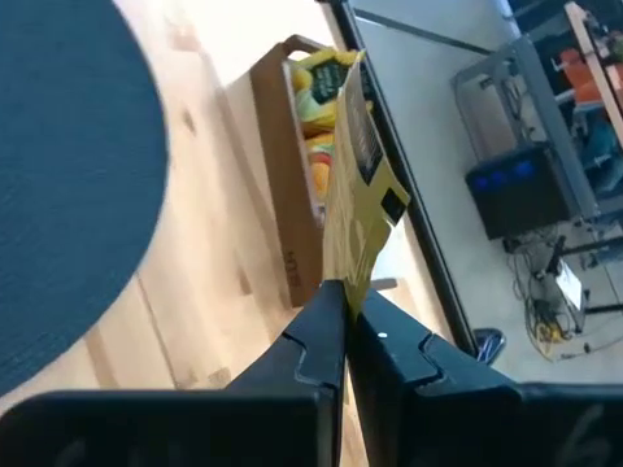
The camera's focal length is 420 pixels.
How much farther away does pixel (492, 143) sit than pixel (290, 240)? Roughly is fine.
268 centimetres
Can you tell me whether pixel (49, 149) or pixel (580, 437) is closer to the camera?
Pixel (580, 437)
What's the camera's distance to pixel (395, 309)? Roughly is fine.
9 centimetres
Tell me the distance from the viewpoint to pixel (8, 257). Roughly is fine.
24 centimetres
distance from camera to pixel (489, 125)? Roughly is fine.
313 centimetres
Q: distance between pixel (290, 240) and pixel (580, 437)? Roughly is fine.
35 centimetres
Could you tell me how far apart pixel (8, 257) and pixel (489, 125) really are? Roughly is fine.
336 centimetres
